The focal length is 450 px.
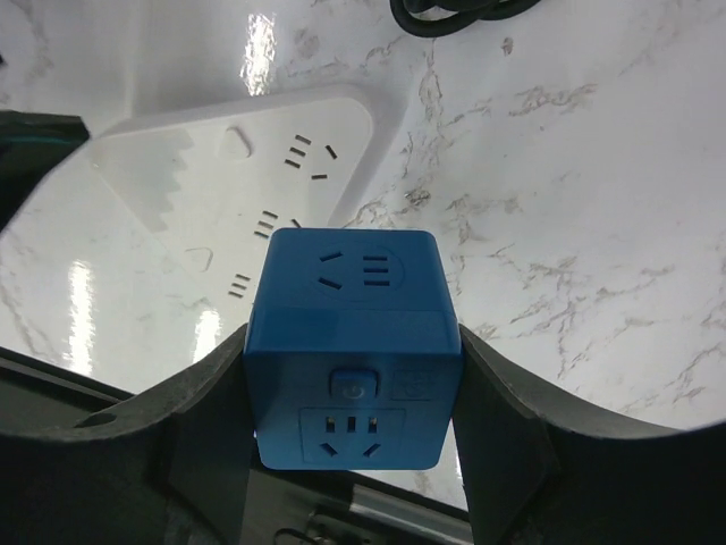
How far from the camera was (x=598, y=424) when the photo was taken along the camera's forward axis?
68mm

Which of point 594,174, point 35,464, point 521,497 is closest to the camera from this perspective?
point 35,464

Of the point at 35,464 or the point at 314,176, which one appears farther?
the point at 314,176

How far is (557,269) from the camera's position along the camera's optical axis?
0.830 ft

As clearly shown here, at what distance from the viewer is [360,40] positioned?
0.703 feet

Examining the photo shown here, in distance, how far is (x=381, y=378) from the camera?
121mm

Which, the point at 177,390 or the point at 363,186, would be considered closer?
the point at 177,390

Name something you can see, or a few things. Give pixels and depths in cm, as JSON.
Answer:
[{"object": "white power strip", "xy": [227, 193], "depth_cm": 21.8}, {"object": "blue socket cube", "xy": [354, 341], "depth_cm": 11.8}]

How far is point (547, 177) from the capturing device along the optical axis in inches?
9.10

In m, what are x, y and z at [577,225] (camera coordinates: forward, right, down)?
(0.240, 0.118, -0.026)

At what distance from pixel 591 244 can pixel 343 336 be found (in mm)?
185

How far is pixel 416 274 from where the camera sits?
0.139m

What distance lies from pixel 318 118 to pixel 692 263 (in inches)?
8.49

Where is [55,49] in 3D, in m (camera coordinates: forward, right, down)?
(0.236, -0.165, -0.121)

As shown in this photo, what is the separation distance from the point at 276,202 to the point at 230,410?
133mm

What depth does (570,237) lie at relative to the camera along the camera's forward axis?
0.800 ft

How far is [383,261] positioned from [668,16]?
17.6 centimetres

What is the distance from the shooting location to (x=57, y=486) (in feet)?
0.168
